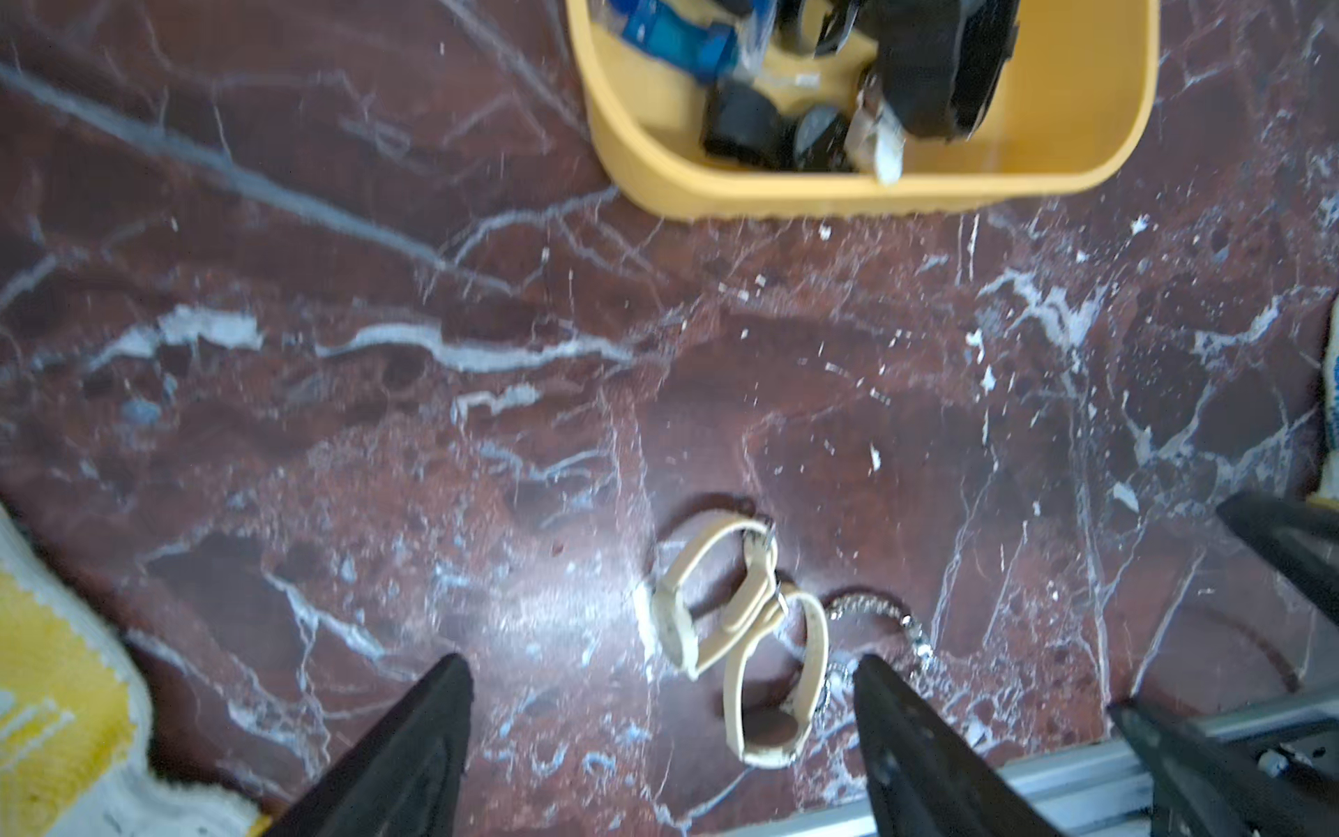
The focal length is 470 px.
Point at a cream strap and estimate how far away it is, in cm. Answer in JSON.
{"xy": [690, 655], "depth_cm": 19.7}
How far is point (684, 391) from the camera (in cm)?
22.3
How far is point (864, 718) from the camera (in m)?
0.09
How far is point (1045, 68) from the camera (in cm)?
23.1
